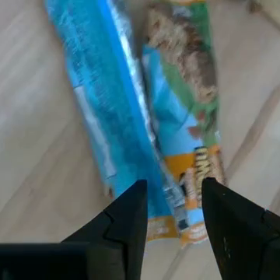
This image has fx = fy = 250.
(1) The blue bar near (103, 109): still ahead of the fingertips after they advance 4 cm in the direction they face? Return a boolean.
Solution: False
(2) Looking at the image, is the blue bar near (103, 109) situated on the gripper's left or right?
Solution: Left.
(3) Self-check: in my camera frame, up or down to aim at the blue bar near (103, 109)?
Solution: Up.
